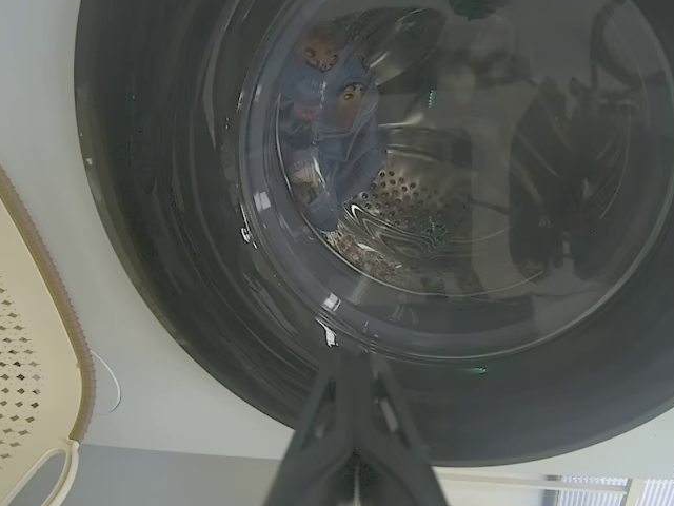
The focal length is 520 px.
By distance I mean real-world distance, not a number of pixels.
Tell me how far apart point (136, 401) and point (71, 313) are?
0.401 ft

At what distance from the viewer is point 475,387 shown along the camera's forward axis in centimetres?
40.2

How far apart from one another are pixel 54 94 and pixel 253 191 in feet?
0.51

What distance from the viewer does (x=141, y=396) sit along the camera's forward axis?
20.47 inches

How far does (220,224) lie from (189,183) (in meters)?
0.04

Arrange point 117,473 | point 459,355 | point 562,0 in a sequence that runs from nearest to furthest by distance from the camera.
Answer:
point 562,0 < point 459,355 < point 117,473

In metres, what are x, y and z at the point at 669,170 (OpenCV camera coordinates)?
(0.210, -0.052, 0.314)

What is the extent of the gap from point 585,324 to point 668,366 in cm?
6.1

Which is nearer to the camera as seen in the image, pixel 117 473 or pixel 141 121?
pixel 141 121

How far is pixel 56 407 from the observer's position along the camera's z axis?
1.524 feet

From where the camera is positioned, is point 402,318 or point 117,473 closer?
point 402,318

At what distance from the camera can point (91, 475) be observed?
66.3 cm

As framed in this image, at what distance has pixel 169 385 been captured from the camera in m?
0.50

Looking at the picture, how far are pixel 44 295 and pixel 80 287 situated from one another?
0.095 ft

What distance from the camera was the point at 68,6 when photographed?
0.35 meters

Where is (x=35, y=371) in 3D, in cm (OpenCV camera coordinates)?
(-26.8, 10.6, 46.9)

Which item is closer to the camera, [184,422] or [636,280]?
[636,280]

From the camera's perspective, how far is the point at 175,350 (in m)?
0.48

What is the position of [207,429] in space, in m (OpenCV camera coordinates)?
(-0.130, 0.180, 0.525)

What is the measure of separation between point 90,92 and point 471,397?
348 mm

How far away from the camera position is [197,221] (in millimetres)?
374

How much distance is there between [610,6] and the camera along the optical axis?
29.1 cm

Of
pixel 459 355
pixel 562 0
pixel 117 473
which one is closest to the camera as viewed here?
pixel 562 0
